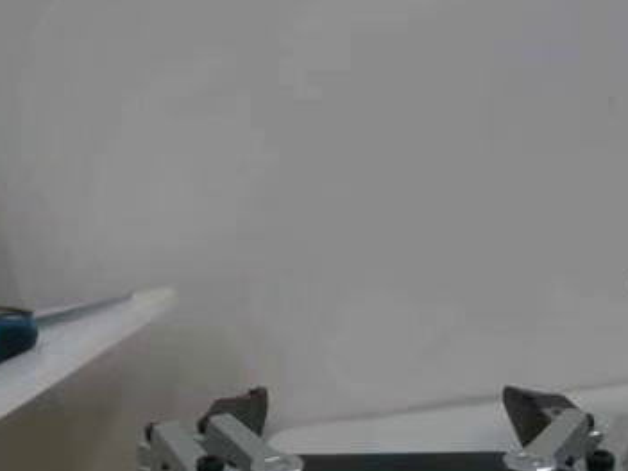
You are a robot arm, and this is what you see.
At what distance from the camera does pixel 203,185 appear? Answer: approximately 72.9 cm
please estimate depth for pixel 492,224 Answer: approximately 66.5 cm
What's the length of the vector from pixel 492,224 to pixel 204,115? Answer: approximately 36.3 cm
Estimate how far from the lens pixel 204,115 is. Answer: approximately 71.9 cm
Check: pixel 492,215 nearer than 41 cm to camera? (Y/N) Answer: N
